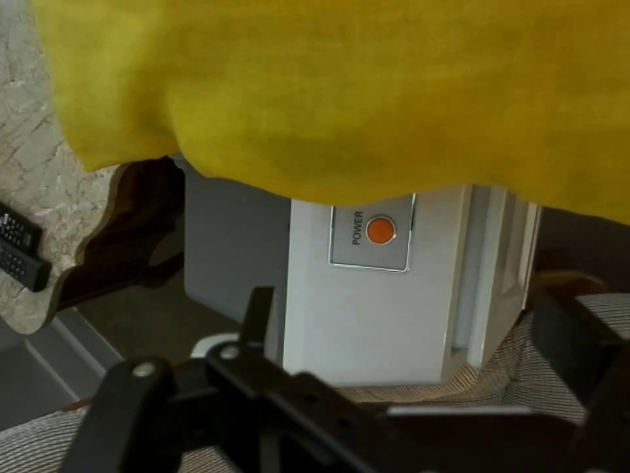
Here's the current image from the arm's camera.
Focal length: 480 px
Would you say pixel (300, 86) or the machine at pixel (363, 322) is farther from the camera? the machine at pixel (363, 322)
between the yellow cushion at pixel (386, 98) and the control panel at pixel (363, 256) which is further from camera the control panel
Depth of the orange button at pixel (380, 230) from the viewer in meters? about 0.283 m
